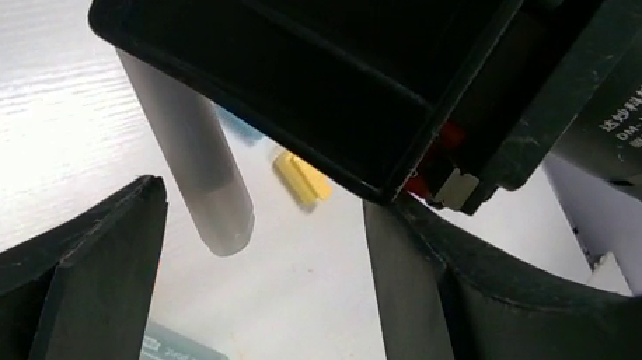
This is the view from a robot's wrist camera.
> The green pen at (174, 356) — how far ahead of the fingertips along the approach axis? A rough figure will do. Answer in a sentence.
In the pointing direction, the distance still to close between the jaws and the green pen at (174, 356) is 7 mm.
> Camera view: the green pen at (174, 356) left or right of the gripper? Answer in a sentence.
The green pen at (174, 356) is positioned to the gripper's left.
